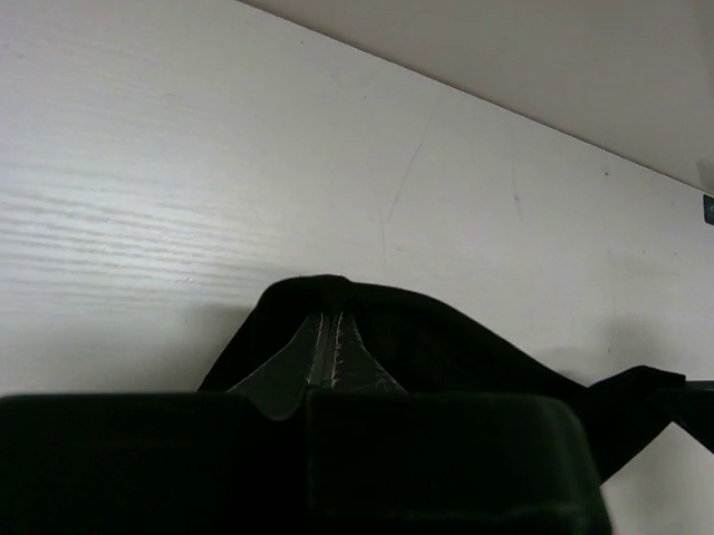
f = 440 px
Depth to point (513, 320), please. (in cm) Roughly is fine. 30
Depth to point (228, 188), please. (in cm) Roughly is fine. 20
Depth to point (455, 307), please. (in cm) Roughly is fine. 27
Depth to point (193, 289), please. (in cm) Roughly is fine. 19
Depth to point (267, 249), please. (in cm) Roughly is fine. 21
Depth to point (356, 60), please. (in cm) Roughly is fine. 25
